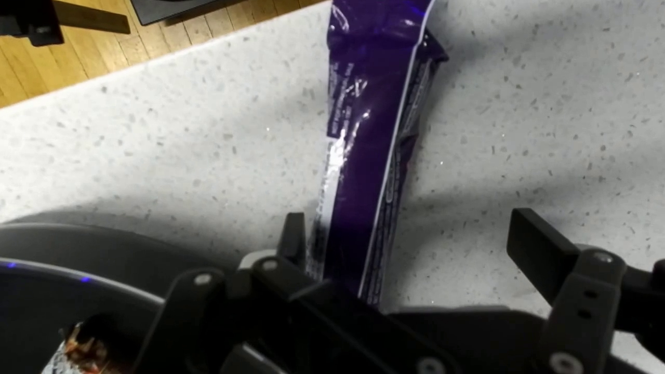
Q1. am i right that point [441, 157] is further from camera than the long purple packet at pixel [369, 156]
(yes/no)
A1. Yes

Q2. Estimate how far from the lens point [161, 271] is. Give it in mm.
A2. The depth is 138 mm.

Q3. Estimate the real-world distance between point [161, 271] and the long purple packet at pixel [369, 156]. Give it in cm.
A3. 9 cm or so.

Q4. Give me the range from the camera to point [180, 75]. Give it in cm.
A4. Roughly 16 cm.

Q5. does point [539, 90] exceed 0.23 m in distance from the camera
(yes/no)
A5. No

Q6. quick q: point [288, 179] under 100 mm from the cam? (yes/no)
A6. No

